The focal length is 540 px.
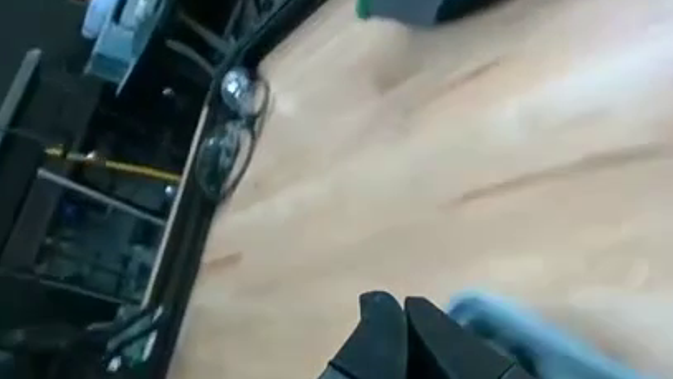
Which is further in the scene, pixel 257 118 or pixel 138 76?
pixel 138 76

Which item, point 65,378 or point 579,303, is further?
point 65,378

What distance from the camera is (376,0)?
0.31m

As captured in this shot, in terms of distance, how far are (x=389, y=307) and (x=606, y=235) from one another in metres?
0.10

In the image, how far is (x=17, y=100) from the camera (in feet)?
2.70

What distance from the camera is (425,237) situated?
0.24 metres

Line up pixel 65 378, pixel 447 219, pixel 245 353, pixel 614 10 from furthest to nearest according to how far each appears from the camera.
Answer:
pixel 65 378 → pixel 245 353 → pixel 447 219 → pixel 614 10

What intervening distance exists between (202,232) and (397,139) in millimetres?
303

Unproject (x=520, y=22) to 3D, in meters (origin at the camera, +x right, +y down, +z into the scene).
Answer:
(0.083, -0.075, 0.245)

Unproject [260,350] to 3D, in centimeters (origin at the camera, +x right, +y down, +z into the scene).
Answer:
(-4.9, 10.5, 34.7)

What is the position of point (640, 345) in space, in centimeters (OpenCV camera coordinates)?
(8.6, 4.4, 14.4)

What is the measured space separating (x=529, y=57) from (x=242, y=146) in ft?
1.12

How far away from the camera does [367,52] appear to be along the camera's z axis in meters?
0.37

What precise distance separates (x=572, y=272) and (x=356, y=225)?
0.15 m

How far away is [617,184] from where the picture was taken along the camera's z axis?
6.74 inches

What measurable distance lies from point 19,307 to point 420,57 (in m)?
0.82

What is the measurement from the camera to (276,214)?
1.329ft

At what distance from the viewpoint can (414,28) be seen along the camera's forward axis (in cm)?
32.9

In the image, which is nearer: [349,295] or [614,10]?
[614,10]

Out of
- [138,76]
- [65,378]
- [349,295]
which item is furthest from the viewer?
[138,76]

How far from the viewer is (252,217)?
0.45 metres

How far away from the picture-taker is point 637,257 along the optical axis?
156mm

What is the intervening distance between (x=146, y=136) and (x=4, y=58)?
2.920 feet
